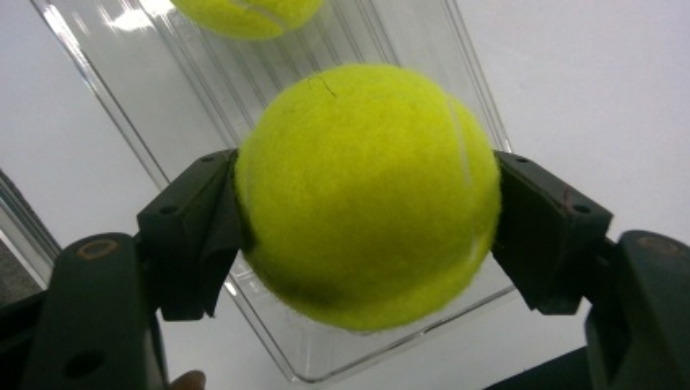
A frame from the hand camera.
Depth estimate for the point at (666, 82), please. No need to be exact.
7 inches

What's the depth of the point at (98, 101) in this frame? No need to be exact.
6 inches

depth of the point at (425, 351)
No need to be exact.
8 inches

